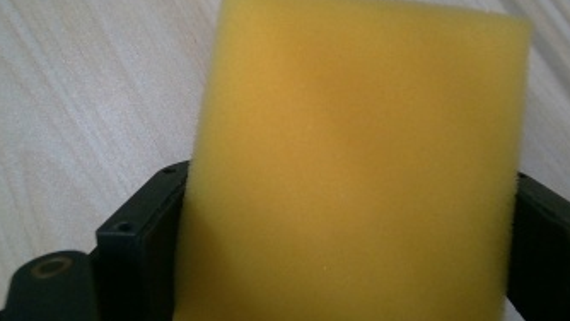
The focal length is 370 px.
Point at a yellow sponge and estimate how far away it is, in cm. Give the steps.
Location: (357, 188)
Endpoints: (191, 168), (513, 203)
Size in pixels = sqrt((513 - 191)^2 + (203 - 168)^2) = 324 px
True size ≈ 6.1 cm
Distance = focal length * true size / size in pixels = 370 * 6.1 / 324 = 7.0 cm
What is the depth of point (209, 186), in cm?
6.9
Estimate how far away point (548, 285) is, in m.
0.07
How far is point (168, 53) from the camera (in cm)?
11.7
